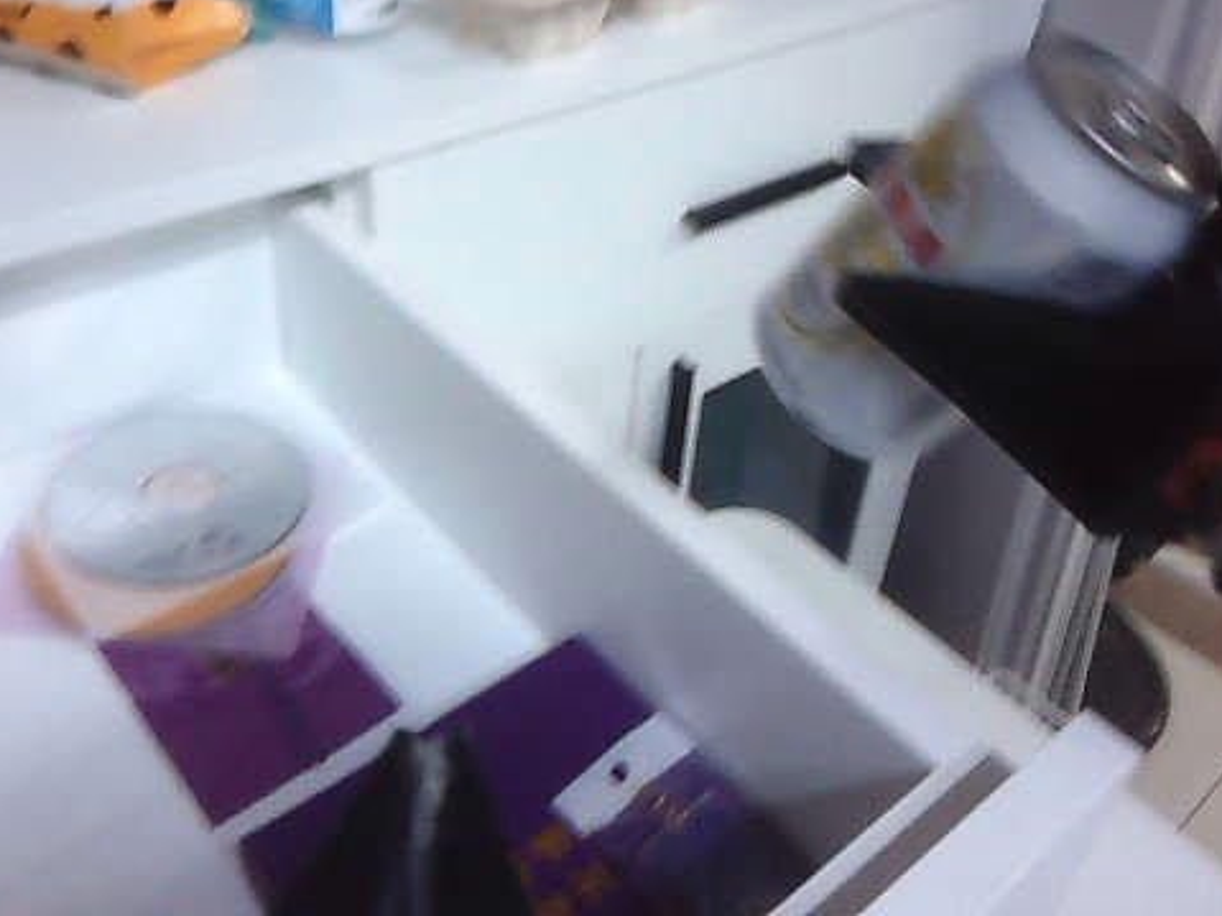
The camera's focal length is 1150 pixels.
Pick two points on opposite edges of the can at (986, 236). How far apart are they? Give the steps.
True size ~ 12.4 cm
Edge pixels: (776, 394), (1170, 98)
Size in pixels = sqrt((1170 - 776)**2 + (394 - 98)**2) = 493 px
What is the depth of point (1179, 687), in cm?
167.1
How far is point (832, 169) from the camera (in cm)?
80.9
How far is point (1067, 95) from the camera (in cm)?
26.9
